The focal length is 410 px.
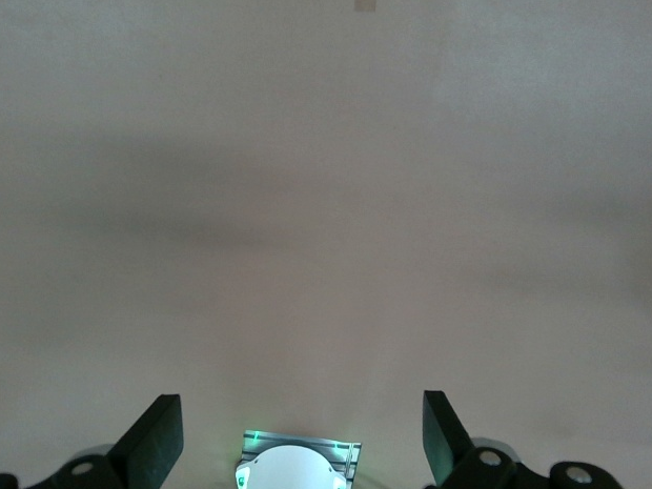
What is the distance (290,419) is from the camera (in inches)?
25.96

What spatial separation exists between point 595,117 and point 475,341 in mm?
335

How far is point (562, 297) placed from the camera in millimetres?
570

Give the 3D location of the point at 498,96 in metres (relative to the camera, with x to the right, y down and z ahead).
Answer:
(0.205, -0.176, 0.478)

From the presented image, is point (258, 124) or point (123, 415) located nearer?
point (258, 124)

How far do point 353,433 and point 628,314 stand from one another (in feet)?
1.49

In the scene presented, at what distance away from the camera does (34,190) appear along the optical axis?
532mm

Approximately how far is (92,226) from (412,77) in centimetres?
45.6

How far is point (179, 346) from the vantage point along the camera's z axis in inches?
24.18

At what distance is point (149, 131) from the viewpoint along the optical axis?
50.2 centimetres

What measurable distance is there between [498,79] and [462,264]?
23.6cm

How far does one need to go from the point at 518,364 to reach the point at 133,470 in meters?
0.62

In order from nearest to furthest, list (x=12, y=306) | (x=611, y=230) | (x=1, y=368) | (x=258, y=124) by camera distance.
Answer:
(x=258, y=124), (x=611, y=230), (x=12, y=306), (x=1, y=368)

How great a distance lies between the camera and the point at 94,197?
0.53 m

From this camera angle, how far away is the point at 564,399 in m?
0.63

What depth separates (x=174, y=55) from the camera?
0.47 m

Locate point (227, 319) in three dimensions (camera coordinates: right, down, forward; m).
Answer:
(-0.143, 0.109, 0.595)

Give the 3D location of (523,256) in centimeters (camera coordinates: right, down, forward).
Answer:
(26.8, 1.6, 54.9)

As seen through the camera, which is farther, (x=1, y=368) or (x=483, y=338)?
(x=1, y=368)

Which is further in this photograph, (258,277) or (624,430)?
(624,430)

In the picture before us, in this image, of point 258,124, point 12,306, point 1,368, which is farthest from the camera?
point 1,368

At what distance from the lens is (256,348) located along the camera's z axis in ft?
2.01

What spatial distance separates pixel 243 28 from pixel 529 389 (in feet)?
2.12
